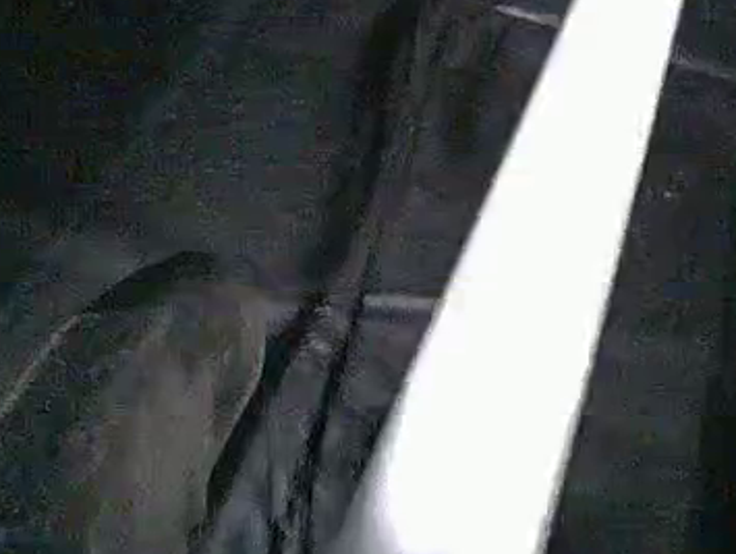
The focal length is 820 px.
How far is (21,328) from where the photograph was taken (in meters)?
0.201

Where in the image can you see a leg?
(589,177)

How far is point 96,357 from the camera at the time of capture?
0.077 m

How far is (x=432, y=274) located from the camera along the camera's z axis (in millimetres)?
206

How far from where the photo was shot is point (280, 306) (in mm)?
203

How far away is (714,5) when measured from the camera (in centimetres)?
25.4

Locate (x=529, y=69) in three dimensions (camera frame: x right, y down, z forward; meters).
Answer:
(0.048, -0.063, 0.241)

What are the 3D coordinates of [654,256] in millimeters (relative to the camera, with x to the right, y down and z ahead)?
(74, -5, 209)

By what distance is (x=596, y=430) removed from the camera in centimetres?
18.8

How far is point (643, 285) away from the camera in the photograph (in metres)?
0.205

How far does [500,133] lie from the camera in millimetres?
229
